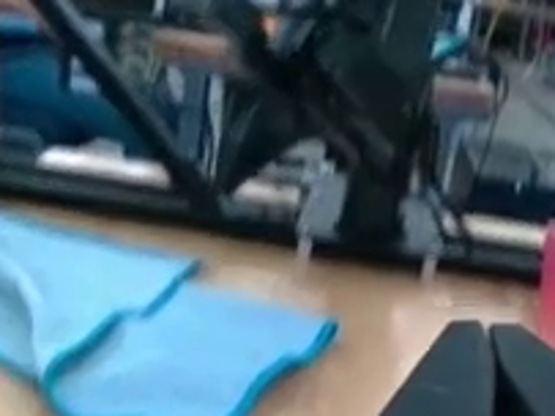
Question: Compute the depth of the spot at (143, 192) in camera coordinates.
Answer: 0.807 metres

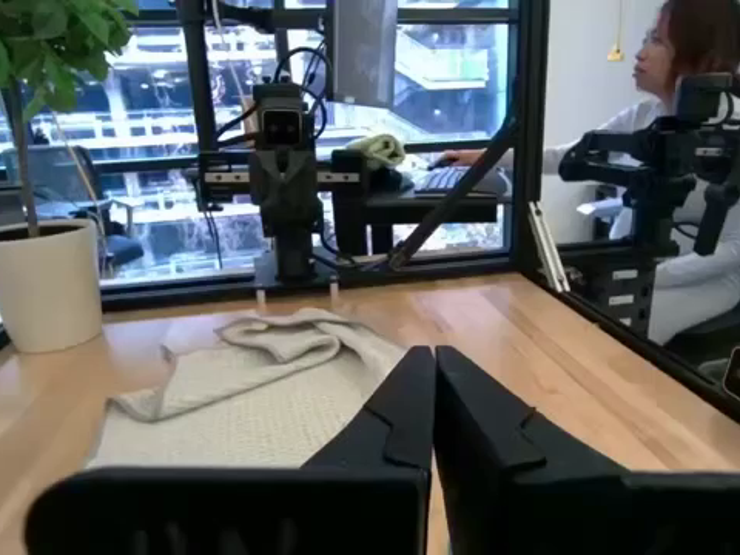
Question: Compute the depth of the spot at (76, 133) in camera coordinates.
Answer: 3.121 metres

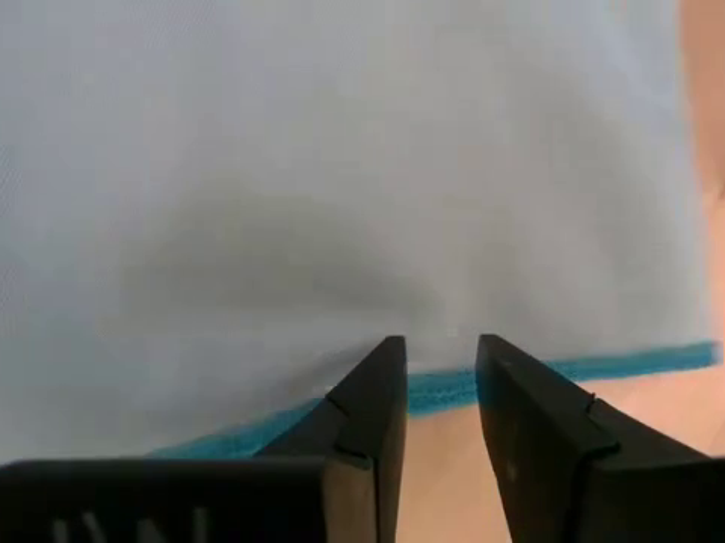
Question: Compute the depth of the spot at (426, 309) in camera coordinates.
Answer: 0.120 metres

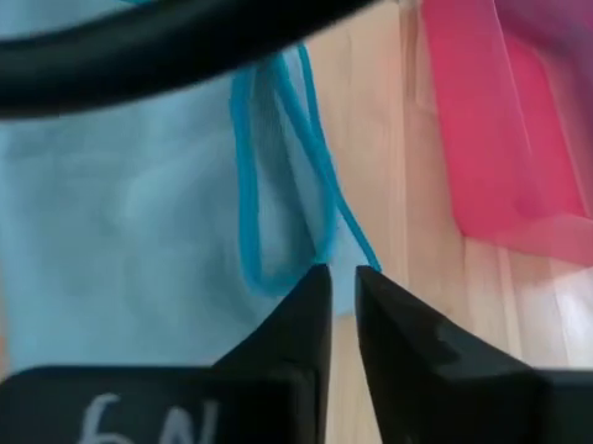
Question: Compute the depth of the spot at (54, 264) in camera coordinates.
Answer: 0.162 metres

